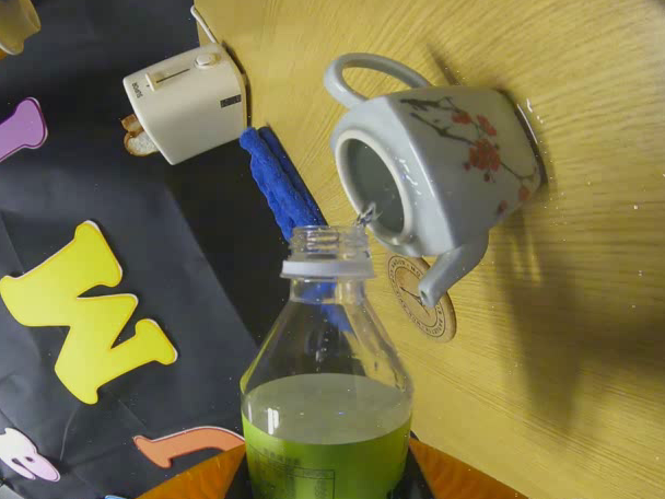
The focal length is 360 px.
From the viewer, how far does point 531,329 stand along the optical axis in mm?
187

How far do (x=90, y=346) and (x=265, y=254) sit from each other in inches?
15.42

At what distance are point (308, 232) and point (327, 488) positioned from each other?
3.44 inches

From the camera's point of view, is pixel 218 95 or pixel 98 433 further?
pixel 98 433

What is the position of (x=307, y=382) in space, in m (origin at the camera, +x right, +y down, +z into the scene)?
(-0.007, 0.042, 0.089)

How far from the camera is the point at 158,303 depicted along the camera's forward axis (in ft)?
1.783

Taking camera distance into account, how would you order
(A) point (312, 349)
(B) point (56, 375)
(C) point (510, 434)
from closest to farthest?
(A) point (312, 349) → (C) point (510, 434) → (B) point (56, 375)

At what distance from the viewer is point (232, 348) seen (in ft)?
1.884

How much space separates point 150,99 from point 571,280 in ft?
1.503

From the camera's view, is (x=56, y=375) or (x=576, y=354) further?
(x=56, y=375)

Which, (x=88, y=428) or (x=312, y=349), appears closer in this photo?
(x=312, y=349)

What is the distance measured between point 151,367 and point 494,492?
631 mm

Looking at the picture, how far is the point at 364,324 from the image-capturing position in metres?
0.099

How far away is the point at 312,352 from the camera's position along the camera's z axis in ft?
0.307

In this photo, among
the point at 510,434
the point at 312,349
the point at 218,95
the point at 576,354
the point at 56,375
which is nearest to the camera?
the point at 312,349

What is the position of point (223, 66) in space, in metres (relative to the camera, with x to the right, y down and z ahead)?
(-0.131, -0.270, 0.367)

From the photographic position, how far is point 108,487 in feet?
1.697

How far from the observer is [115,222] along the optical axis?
0.523 meters

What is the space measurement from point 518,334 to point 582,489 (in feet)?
0.572

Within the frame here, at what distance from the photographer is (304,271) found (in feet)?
0.320

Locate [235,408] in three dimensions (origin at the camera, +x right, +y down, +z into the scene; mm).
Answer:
(-187, 342, 579)

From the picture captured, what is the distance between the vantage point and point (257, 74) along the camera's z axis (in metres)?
0.404

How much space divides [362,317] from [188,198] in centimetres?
53.8
